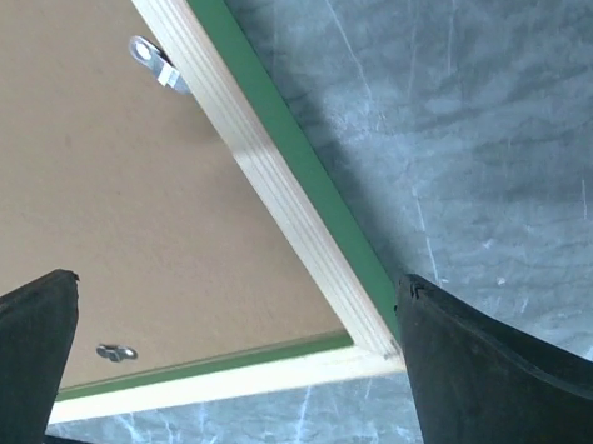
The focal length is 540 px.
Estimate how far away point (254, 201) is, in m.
0.188
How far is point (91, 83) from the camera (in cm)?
18.7
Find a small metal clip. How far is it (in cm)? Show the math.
Location: (146, 53)
Opposite edges: (131, 38), (186, 93)
Span in the image = √((186 - 131)² + (93 - 38)²) = 78 px
Actual span ≈ 2.4 cm
Distance from the camera = focal length × actual span / span in the image = 540 × 2.4 / 78 = 16.6 cm
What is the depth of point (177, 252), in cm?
21.7
